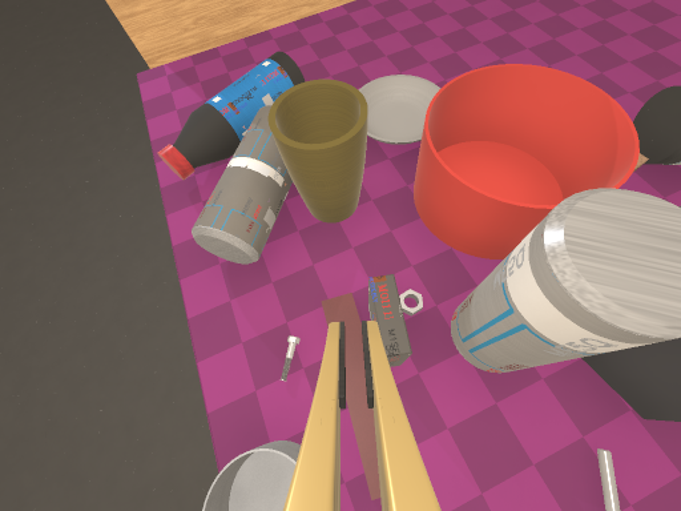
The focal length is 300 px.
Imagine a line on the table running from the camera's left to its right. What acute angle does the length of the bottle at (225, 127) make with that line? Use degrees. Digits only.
49

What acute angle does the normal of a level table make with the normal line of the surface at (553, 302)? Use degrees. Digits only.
90

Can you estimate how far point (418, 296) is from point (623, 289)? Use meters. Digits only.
0.136

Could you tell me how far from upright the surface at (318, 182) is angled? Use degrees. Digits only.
4

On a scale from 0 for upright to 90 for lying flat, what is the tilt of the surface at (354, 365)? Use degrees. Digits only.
90

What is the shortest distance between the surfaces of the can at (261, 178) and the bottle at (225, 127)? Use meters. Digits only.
0.005

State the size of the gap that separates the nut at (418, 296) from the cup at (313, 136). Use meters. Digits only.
0.082

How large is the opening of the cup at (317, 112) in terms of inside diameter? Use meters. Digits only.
0.054

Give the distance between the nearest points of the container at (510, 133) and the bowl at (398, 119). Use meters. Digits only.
0.007

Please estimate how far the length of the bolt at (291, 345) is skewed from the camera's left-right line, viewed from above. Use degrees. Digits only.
79

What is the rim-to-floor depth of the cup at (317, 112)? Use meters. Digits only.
0.088

